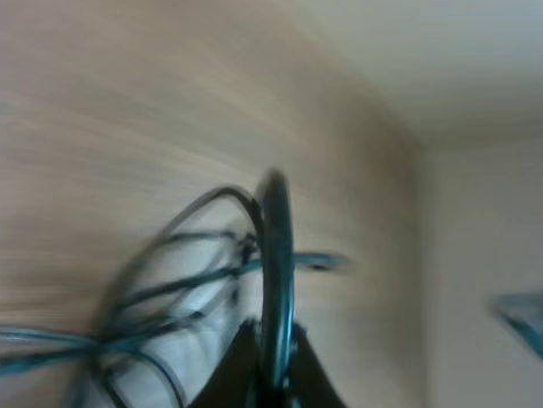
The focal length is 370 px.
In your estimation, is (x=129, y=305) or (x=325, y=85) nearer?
(x=129, y=305)

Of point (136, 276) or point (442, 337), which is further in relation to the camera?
point (442, 337)

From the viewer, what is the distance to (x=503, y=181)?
87.8 cm

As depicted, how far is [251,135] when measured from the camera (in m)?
0.42

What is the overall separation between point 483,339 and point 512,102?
51.9 cm

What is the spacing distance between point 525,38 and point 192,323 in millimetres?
608

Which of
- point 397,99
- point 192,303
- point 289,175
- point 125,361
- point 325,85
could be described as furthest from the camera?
point 397,99

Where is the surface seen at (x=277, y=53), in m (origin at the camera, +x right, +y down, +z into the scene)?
(0.007, -0.193, 0.479)

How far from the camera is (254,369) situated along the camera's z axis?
6.9 centimetres

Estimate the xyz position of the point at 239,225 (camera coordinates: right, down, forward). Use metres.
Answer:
(-0.034, 0.023, 0.393)

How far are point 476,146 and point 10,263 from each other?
98.9 centimetres

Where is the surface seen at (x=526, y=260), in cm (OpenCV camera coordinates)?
(57.0, 12.6, 82.0)

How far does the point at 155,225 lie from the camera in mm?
310

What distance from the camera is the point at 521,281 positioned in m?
0.82

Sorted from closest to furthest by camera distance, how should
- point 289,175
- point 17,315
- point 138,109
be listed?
point 17,315, point 138,109, point 289,175

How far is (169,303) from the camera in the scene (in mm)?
315

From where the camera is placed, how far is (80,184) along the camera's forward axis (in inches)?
10.32

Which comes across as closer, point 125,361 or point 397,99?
point 125,361

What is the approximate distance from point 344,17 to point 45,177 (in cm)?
44.2

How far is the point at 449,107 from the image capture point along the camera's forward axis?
75.4 centimetres

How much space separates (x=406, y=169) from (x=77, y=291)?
0.81 m

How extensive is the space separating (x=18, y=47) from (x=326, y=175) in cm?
41.0

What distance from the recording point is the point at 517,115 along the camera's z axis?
773mm
